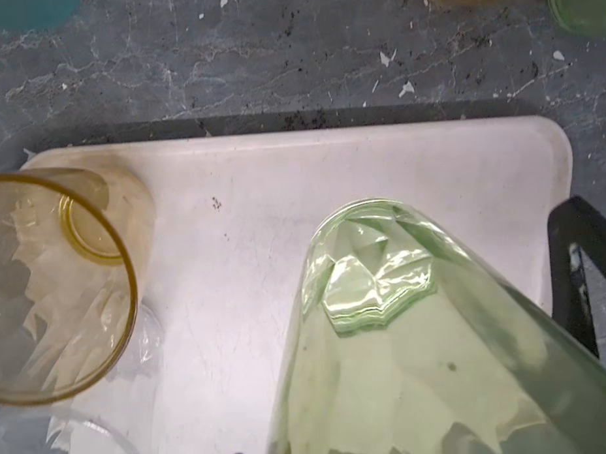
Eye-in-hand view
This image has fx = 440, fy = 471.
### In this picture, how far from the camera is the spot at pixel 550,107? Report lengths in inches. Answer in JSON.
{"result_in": 13.1}

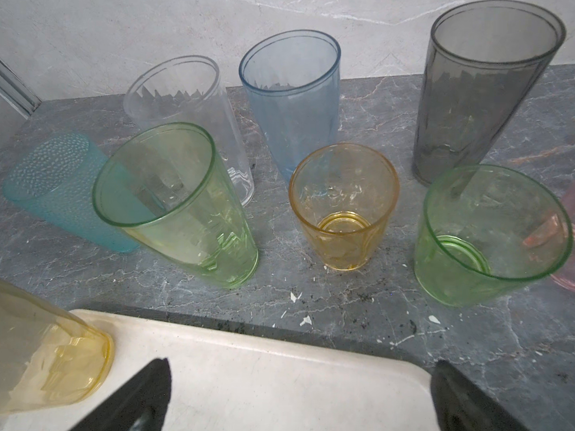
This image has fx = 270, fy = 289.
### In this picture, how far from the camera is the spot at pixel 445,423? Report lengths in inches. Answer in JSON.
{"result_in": 3.0}

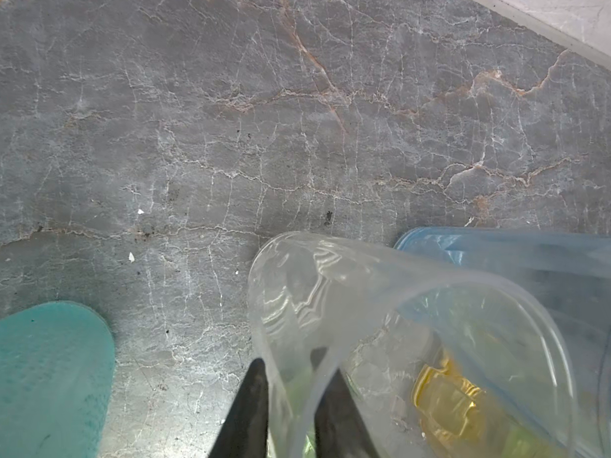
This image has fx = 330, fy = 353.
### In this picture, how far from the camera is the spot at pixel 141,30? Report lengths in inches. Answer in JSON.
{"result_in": 6.8}

